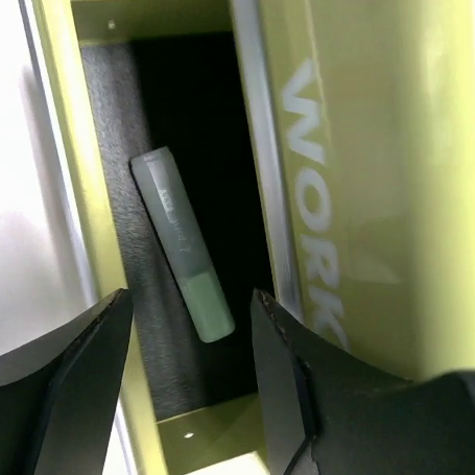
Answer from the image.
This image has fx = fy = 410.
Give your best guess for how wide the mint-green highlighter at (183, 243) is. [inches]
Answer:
0.9 inches.
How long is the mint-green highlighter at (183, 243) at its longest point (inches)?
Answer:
4.5 inches.
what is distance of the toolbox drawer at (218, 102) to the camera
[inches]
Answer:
9.3 inches.
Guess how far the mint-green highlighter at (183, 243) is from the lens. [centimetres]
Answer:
23.0 centimetres.
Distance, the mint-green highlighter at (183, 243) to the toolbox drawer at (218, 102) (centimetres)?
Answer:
8.4 centimetres.
